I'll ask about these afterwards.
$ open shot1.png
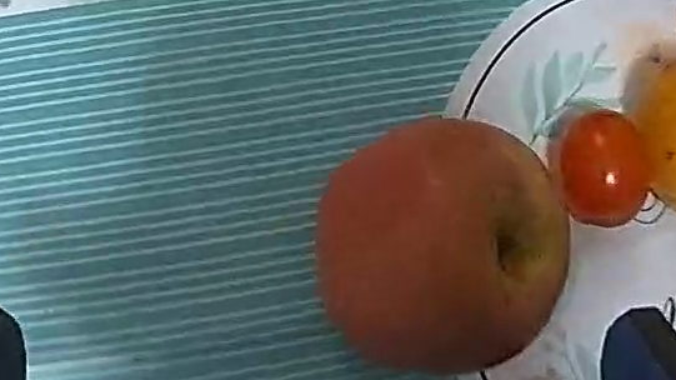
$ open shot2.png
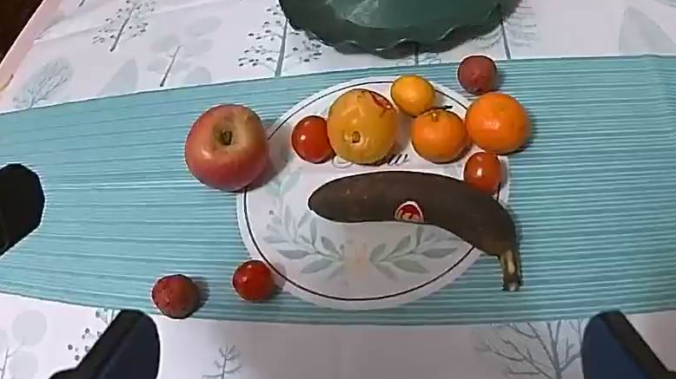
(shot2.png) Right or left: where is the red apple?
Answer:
Left.
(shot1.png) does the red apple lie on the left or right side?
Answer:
Right.
